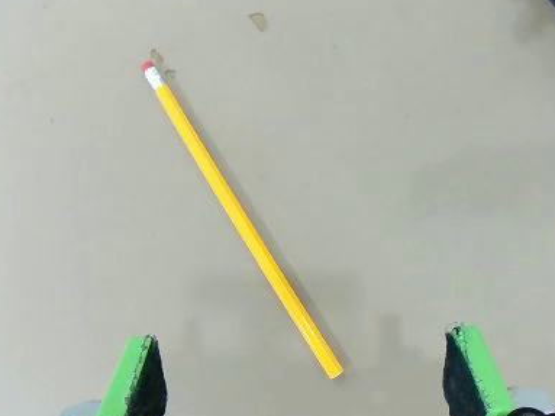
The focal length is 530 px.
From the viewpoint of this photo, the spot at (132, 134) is 26.9 cm away.
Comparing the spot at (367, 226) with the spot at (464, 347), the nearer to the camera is the spot at (464, 347).
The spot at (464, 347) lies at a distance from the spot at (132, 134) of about 20.4 cm.
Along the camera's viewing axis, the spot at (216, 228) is 25.7 cm out.
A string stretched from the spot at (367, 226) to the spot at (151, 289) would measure 11.2 cm.
